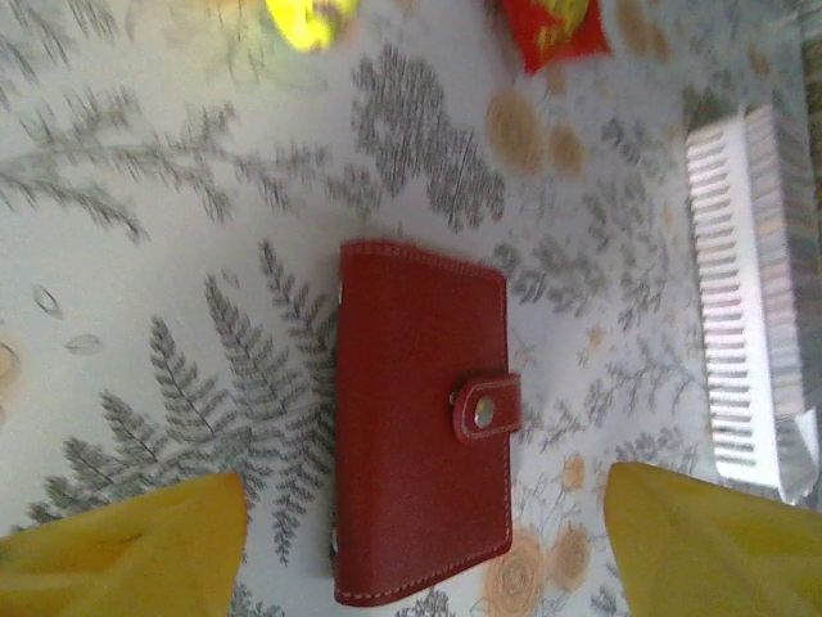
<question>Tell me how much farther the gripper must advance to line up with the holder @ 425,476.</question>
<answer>about 45 millimetres</answer>
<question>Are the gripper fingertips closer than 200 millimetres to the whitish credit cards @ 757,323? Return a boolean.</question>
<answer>false</answer>
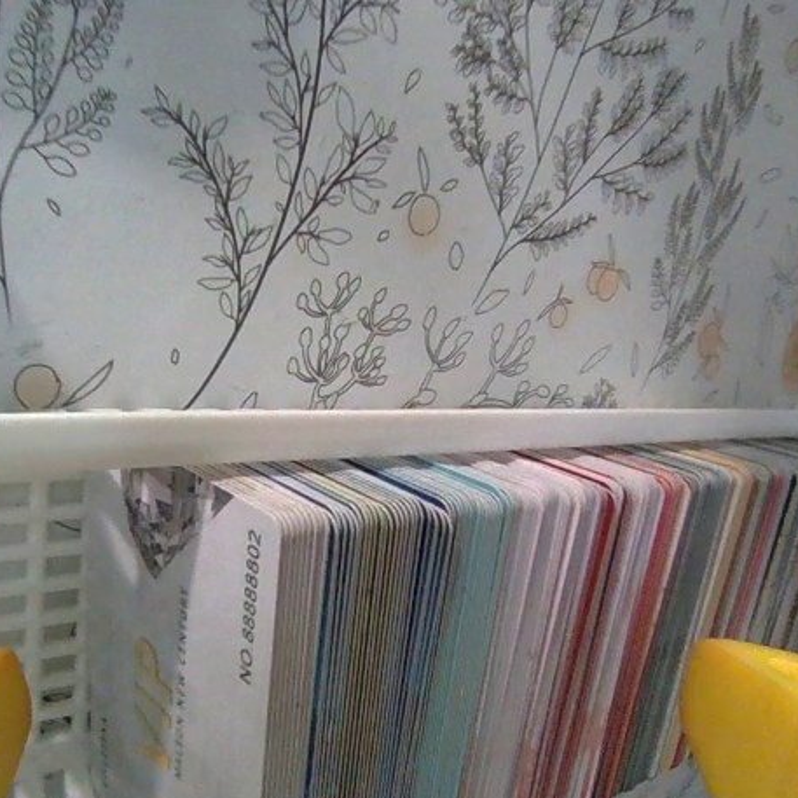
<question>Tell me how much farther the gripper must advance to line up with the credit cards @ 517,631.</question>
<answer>about 24 millimetres</answer>
